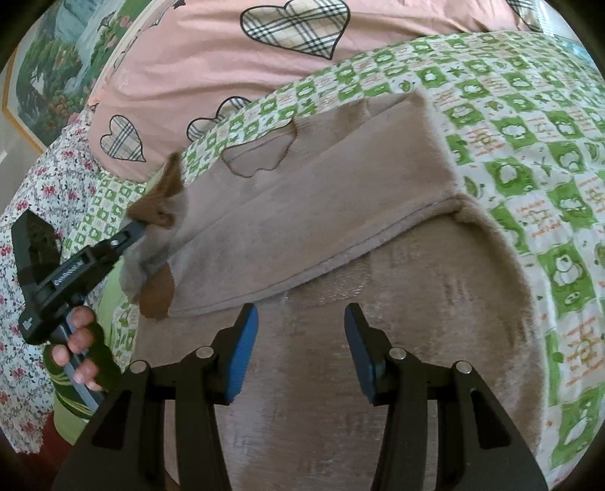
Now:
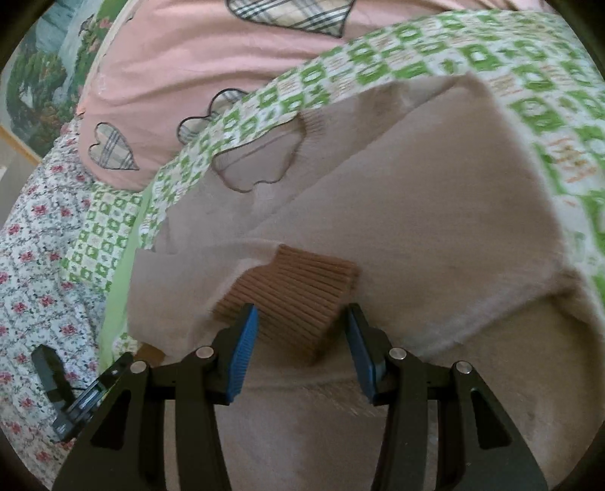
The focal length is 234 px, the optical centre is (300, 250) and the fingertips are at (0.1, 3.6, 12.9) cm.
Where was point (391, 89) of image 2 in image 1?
[359, 104]
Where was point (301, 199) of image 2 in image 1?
[291, 178]
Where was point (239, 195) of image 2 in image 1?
[243, 179]
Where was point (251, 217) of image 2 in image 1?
[253, 193]
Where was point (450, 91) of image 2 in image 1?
[399, 104]
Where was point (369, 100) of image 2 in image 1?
[345, 111]
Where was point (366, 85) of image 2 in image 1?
[344, 101]
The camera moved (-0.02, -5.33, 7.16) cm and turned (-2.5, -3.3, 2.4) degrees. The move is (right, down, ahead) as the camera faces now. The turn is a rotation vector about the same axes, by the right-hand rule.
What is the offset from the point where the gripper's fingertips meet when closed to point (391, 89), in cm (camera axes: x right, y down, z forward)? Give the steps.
Same point in image 1: (359, 104)
Lens distortion: too large to triangulate
Depth ≈ 15.8 cm
Right of the camera ≈ 7.9 cm
Down from the camera ≈ -14.1 cm
Offset = (right, down, depth) − fingertips = (7.9, -14.1, 15.8) − (0.1, 3.6, 12.9) = (7.8, -17.7, 2.9) cm
Would closing now pinch that exact spot? no
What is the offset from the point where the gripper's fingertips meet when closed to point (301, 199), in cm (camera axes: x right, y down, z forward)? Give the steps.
Same point in image 1: (291, 178)
Lens distortion: too large to triangulate
Depth ≈ 18.8 cm
Right of the camera = (x − centre x) × depth / focal length = (301 − 300) × 18.8 / 234 = 0.1 cm
Down from the camera = (y − centre y) × depth / focal length = (199 − 250) × 18.8 / 234 = -4.1 cm
Offset = (right, down, depth) − fingertips = (0.1, -4.1, 18.8) − (0.1, 3.6, 12.9) = (0.0, -7.7, 5.9) cm
Would closing now pinch that exact spot? no
